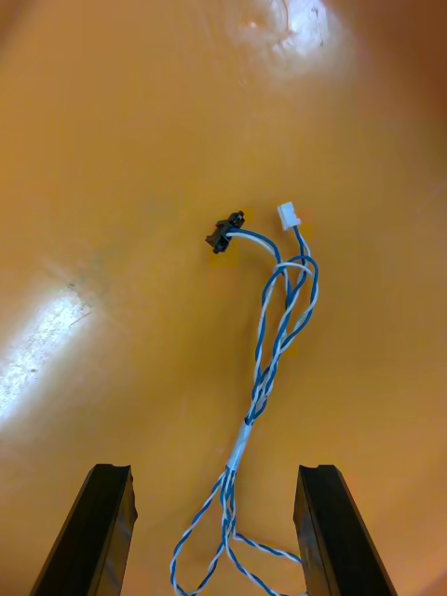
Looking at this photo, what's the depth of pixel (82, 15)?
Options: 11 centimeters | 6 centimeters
11 centimeters

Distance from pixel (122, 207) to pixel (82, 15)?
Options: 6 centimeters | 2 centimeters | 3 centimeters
6 centimeters

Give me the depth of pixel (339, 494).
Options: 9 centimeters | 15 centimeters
9 centimeters

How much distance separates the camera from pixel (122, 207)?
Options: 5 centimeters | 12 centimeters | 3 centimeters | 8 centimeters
12 centimeters

